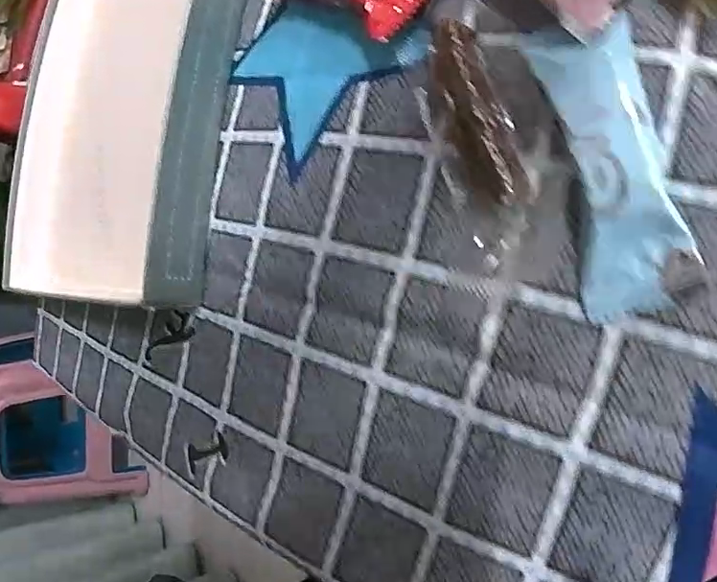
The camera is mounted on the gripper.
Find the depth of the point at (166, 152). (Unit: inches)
10.2
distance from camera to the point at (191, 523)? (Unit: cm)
122.6
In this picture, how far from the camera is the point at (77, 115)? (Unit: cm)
40.5
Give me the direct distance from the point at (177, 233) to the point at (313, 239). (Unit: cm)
7.7
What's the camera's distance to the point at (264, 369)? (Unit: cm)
24.3
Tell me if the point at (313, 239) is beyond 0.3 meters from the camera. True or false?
False.
